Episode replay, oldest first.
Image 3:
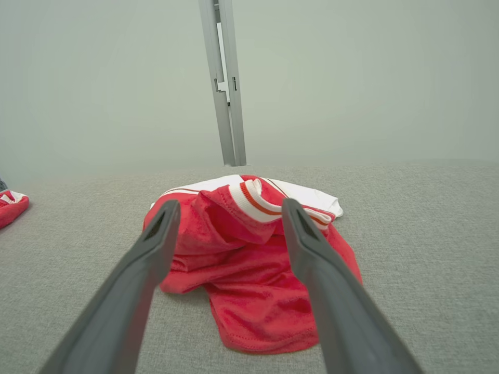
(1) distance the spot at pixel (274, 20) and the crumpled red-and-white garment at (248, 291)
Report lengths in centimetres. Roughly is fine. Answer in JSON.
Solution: {"answer_cm": 65}
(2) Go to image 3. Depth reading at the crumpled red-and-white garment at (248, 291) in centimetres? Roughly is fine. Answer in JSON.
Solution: {"answer_cm": 20}
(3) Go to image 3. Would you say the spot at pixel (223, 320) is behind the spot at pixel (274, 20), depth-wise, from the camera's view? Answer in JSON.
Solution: {"answer": false}
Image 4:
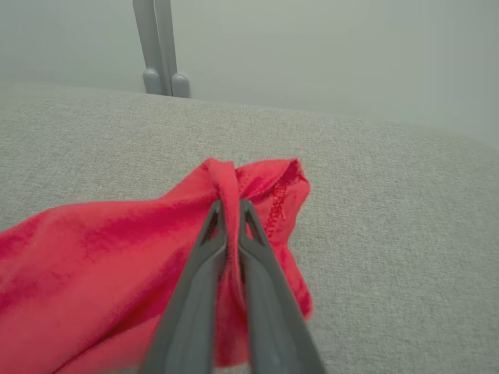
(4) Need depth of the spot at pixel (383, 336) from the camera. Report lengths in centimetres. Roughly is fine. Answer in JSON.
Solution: {"answer_cm": 17}
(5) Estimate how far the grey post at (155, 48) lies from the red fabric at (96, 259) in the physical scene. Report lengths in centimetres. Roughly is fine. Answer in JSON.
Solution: {"answer_cm": 53}
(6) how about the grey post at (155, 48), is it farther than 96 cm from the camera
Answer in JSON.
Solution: {"answer": false}
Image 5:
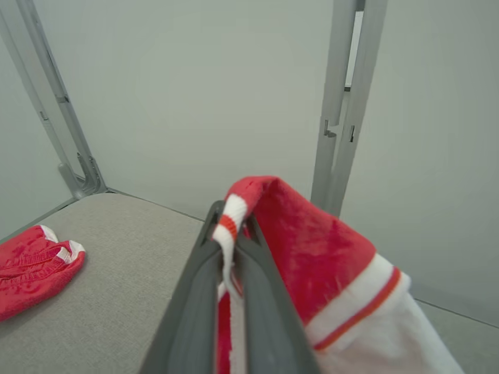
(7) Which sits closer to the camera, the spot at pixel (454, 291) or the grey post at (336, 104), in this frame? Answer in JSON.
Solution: {"answer": "grey post at (336, 104)"}
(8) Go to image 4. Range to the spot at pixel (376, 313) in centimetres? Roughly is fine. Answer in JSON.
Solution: {"answer_cm": 17}
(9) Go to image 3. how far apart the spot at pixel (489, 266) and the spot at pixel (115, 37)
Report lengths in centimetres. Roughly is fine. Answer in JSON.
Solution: {"answer_cm": 88}
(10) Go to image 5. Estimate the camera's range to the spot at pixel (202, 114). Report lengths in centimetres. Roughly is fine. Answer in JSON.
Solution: {"answer_cm": 66}
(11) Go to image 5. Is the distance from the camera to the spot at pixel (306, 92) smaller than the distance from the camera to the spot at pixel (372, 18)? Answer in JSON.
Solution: {"answer": false}
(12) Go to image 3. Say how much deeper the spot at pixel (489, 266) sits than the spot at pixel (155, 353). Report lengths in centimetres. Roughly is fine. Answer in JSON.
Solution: {"answer_cm": 5}
